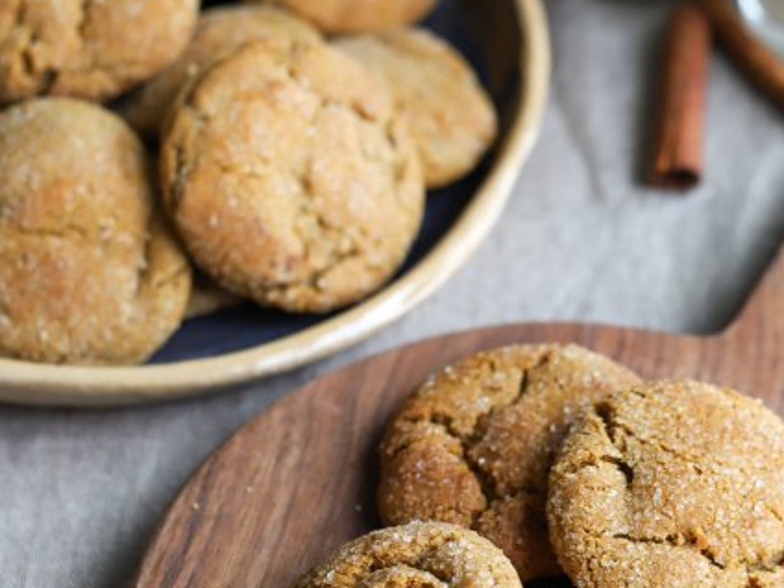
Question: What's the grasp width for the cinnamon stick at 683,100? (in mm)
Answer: 15 mm.

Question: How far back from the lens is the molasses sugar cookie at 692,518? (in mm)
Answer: 559 mm.

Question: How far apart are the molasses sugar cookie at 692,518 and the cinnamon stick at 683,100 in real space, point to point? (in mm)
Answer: 203 mm.

